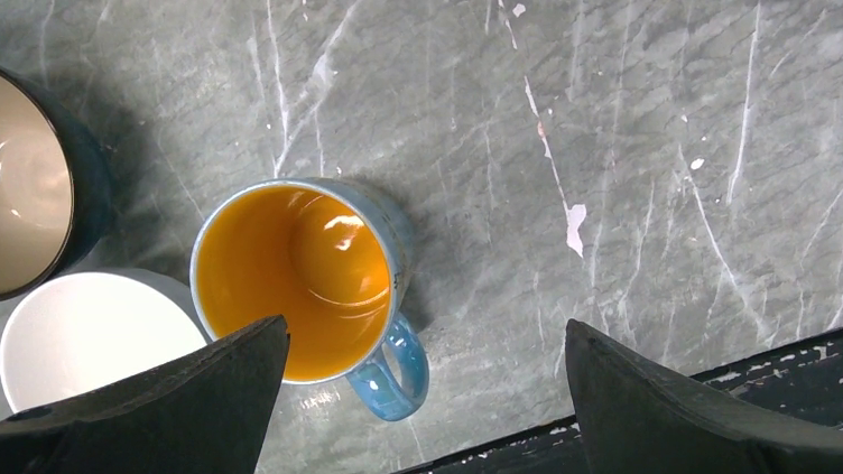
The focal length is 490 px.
Tell me whether the blue mug at pixel (304, 249) is left or right of the end effector. The blue mug at pixel (304, 249)? left.
Question for the scene: gripper goes 60 mm ahead in its facing direction — is the blue mug at pixel (304, 249) still beyond it? (Y/N) Y
